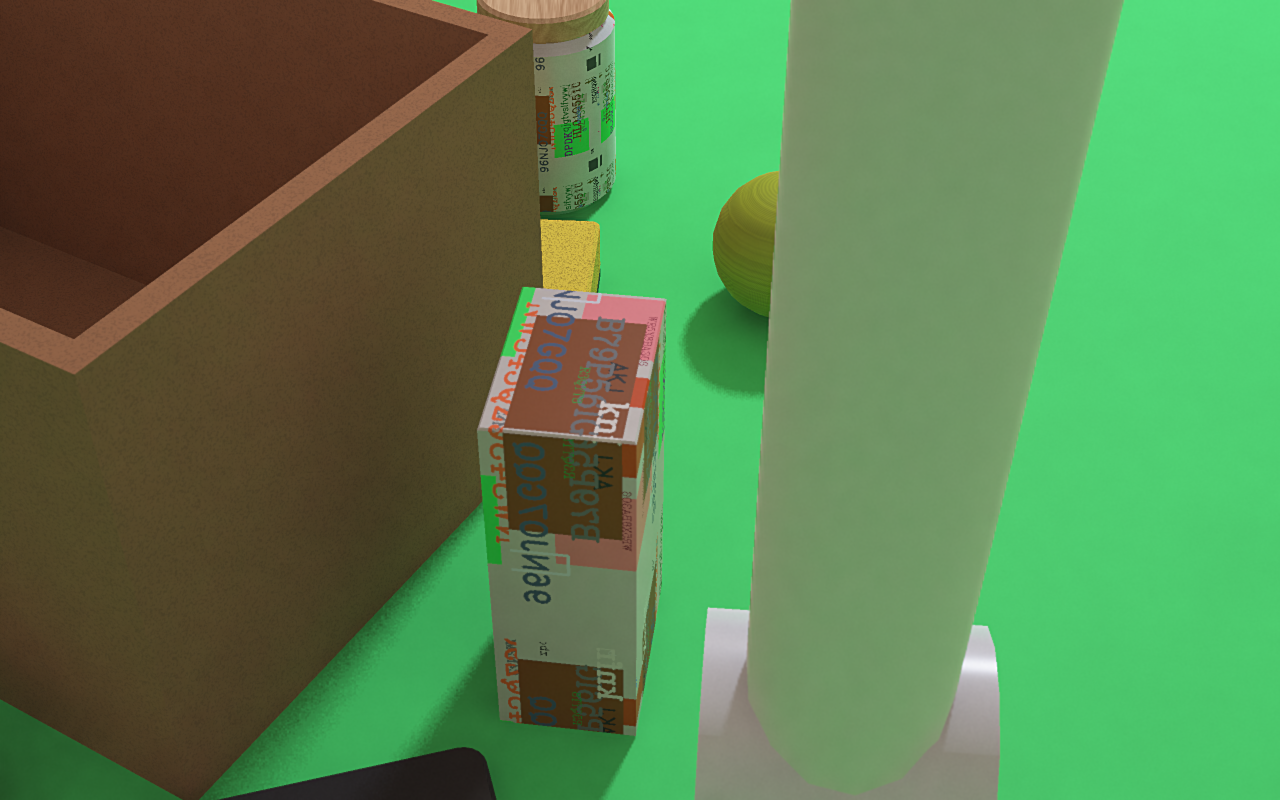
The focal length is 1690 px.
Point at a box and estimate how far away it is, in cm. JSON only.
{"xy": [575, 506], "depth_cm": 61.3}
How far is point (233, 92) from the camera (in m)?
0.80
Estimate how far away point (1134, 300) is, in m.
0.92
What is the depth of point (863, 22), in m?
0.30
